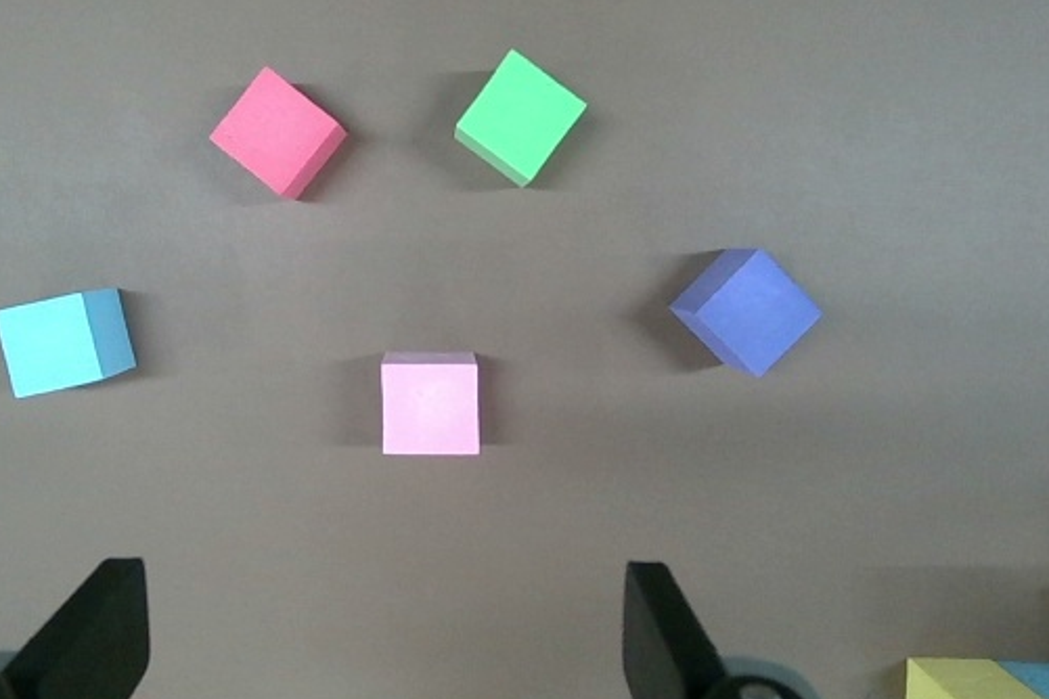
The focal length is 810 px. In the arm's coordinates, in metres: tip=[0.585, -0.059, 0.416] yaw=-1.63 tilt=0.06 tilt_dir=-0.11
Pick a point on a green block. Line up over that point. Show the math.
Green block: pixel (522, 116)
Where the gripper would land: (420, 380)
Gap right in the picture ≈ 0.068 m
Gap up in the picture ≈ 0.167 m
Picture right, in the arm's axes = (cos(yaw), sin(yaw)) = (cos(-1.63), sin(-1.63)) = (-0.059, -0.998)
Picture up, in the arm's axes = (-sin(yaw), cos(yaw)) = (0.998, -0.059)
Move = gap right · picture right + gap up · picture up = 0.068 · (-0.059, -0.998) + 0.167 · (0.998, -0.059) = (0.163, -0.078) m
New position = tip + move = (0.585, -0.059) + (0.163, -0.078) = (0.748, -0.137) m
Length of the move = √(0.163² + (-0.078)²) = 0.181 m
Already lined up (within 0.02 m)? 0.181 ≥ 0.02, so no
